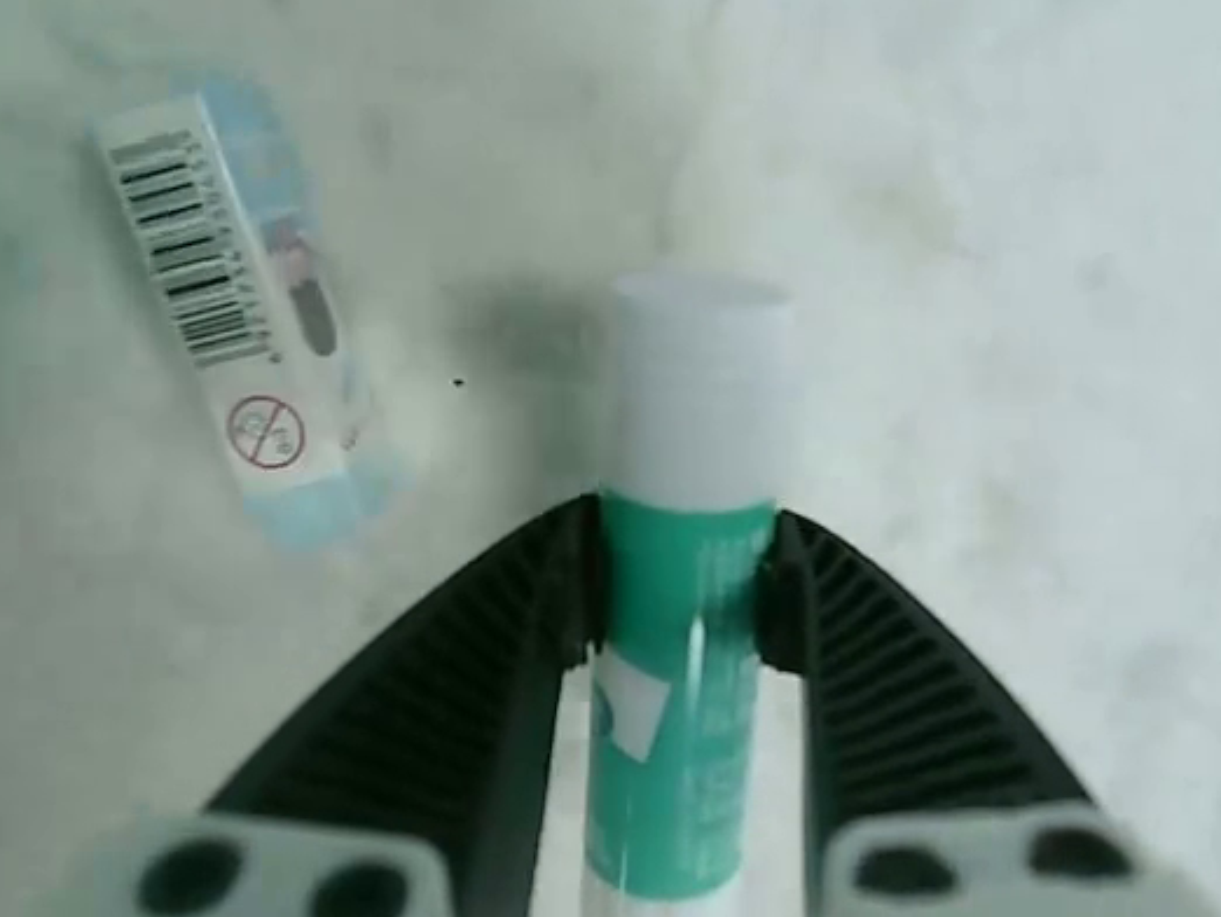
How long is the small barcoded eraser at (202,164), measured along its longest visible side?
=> Around 2 inches, longest side.
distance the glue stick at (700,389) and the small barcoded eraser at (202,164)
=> Best guess: 3 inches.
